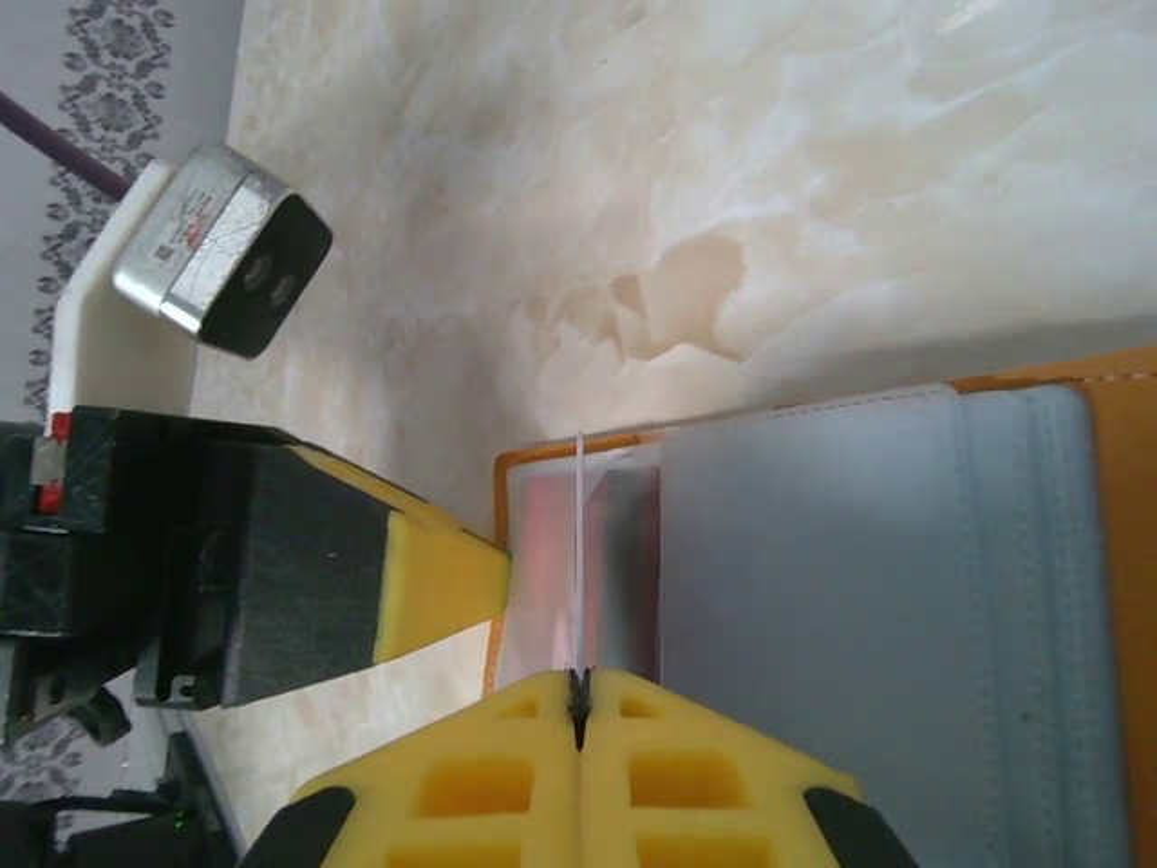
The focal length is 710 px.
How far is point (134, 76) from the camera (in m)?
0.59
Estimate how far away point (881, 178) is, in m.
0.12
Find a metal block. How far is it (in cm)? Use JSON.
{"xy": [217, 245], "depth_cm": 15.6}
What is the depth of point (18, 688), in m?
0.13
